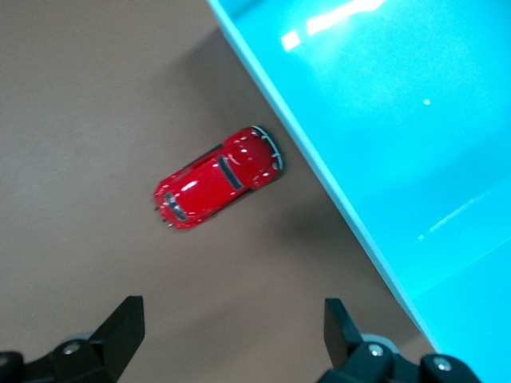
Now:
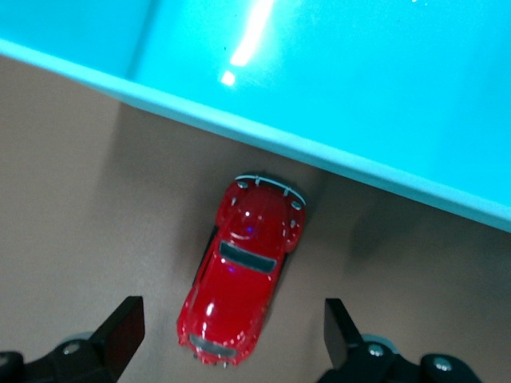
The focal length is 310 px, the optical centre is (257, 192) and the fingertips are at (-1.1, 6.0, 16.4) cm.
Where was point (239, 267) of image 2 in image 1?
[222, 175]
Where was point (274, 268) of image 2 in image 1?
[239, 189]
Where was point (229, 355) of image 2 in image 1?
[180, 219]
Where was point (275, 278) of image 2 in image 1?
[235, 195]
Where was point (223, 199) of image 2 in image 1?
[237, 132]
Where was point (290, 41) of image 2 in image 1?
[343, 66]
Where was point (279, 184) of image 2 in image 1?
[274, 148]
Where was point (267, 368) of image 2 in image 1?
[191, 245]
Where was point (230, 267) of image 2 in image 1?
[217, 171]
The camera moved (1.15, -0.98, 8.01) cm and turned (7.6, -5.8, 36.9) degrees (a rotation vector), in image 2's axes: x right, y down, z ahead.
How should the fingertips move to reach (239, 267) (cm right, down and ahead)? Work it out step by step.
In image 1: (222, 175)
Lens distortion: small
Without the rotation = (222, 175) rotated by (-7.6, 5.8, -36.9) degrees = (261, 228)
Disparity in y = 228 − 267 = -39 px
Pixels from centre = 228 − 192 = 36 px
Depth = (focal length × move down − pixels from centre × move ahead) / disparity = (310 × (-0.98) − 36 × 8.01) / (-39) = (-303.8 − 288.36) / (-39) = -592.16 / (-39) = 15.2 cm
Right of the camera = (x − centre x) × depth / focal length = (239 − 257) × 15.2 / 310 = -0.9 cm
Down from the camera = (y − centre y) × depth / focal length = (267 − 192) × 15.2 / 310 = 3.7 cm
From the fingertips = (right, down, depth) − fingertips = (-0.9, 3.7, 15.2) − (-1.1, 6.0, 16.4) = (0.2, -2.3, -1.2) cm
Between the fingers? no
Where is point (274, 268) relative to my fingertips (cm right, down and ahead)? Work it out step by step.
In image 1: (239, 189)
Lens distortion: small
Without the rotation = (239, 189) rotated by (-7.6, 5.8, -36.9) degrees = (283, 229)
Disparity in y = 229 − 268 = -39 px
Pixels from centre = 229 − 192 = 37 px
Depth = (focal length × move down − pixels from centre × move ahead) / disparity = (310 × (-0.98) − 37 × 8.01) / (-39) = (-303.8 − 296.37) / (-39) = -600.17 / (-39) = 15.4 cm
Right of the camera = (x − centre x) × depth / focal length = (274 − 257) × 15.4 / 310 = 0.8 cm
Down from the camera = (y − centre y) × depth / focal length = (268 − 192) × 15.4 / 310 = 3.8 cm
From the fingertips = (right, down, depth) − fingertips = (0.8, 3.8, 15.4) − (-1.1, 6.0, 16.4) = (1.9, -2.2, -1.0) cm
Between the fingers? no
